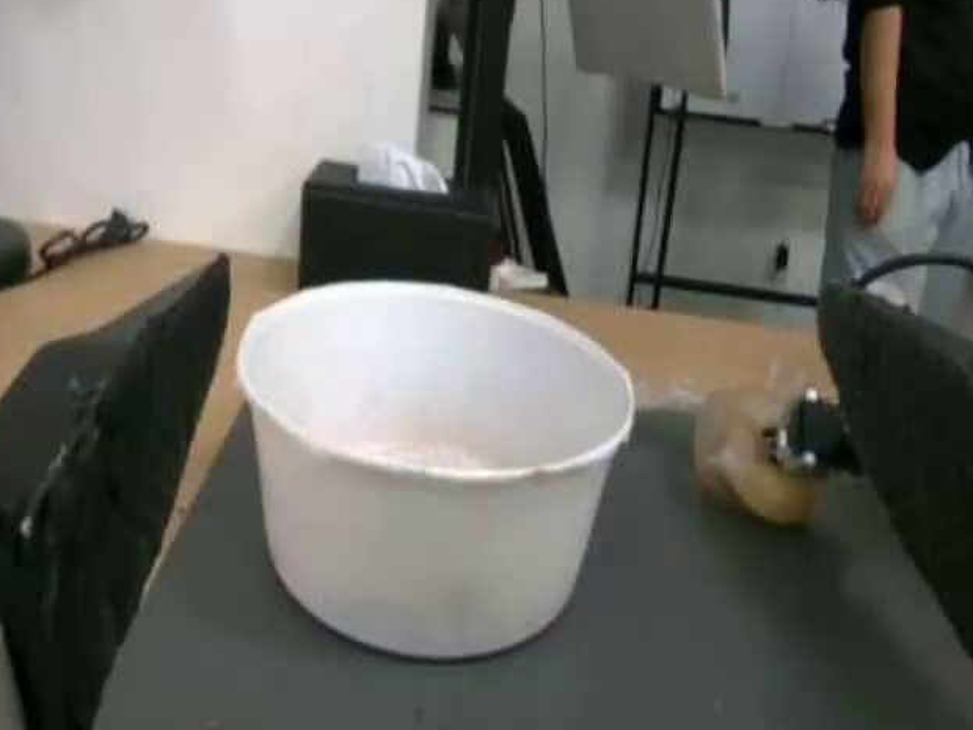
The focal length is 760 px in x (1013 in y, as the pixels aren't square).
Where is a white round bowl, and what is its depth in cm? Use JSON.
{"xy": [440, 426], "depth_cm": 54.7}
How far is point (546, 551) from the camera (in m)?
0.380
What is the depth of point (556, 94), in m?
3.047
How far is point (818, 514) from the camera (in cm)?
55.2
